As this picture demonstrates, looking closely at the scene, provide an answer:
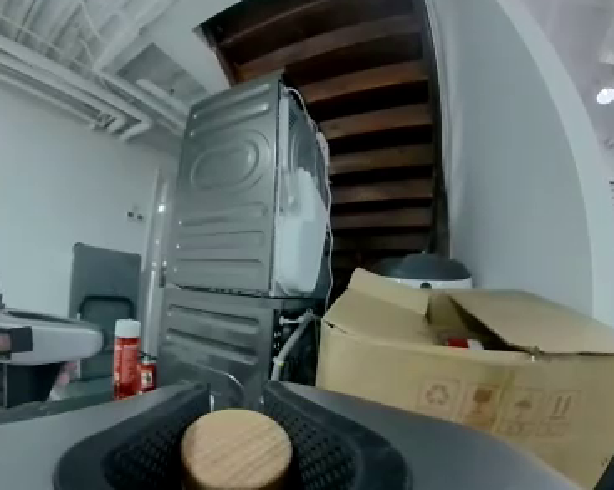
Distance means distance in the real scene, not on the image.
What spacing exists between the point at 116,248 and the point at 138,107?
1258mm

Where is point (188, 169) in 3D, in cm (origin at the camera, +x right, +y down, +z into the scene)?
(-46.9, -31.3, 92.3)

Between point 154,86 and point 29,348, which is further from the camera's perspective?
point 154,86

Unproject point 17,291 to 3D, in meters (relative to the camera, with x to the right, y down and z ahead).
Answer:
(-1.991, 0.323, 1.030)

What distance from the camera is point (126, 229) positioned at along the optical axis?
6.379 ft

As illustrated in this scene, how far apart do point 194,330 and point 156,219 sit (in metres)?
1.909

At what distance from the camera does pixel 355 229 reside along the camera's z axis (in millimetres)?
2369

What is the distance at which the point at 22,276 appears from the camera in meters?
1.077

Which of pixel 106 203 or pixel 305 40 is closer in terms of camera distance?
pixel 305 40

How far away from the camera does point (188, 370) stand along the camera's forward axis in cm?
76.2

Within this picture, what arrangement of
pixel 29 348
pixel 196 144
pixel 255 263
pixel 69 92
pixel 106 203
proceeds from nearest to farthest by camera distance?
pixel 29 348
pixel 255 263
pixel 196 144
pixel 69 92
pixel 106 203

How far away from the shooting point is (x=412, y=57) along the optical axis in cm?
135.9

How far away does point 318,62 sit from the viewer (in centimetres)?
140.4

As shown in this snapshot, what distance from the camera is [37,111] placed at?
1.160m

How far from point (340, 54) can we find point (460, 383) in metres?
1.677

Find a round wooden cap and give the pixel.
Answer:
[235,460]

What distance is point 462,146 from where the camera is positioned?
1.549m

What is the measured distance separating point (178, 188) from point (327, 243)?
2.155 ft
